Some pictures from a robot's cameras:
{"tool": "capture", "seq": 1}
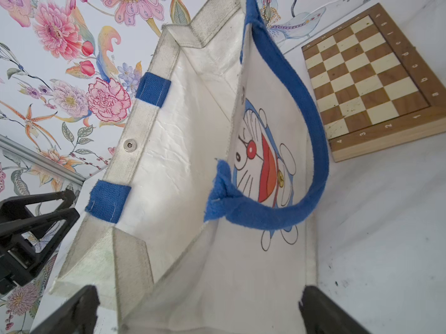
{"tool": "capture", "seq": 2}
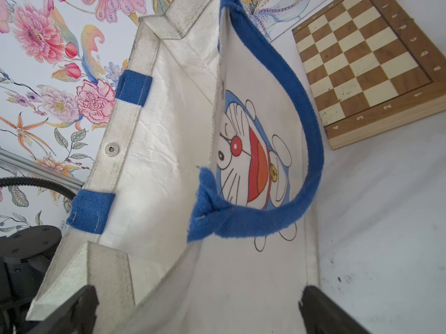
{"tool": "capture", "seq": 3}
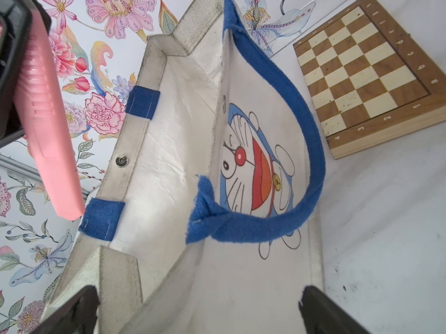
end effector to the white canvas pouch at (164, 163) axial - 7.4 inches
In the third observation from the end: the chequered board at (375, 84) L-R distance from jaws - right by 9.5 inches
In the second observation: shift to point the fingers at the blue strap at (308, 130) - right by 4.2 inches, up by 1.4 inches
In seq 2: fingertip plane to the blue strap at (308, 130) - 5.6 inches
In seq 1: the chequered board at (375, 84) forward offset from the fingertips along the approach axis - 9.8 inches
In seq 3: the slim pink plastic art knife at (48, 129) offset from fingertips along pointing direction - 3.2 inches
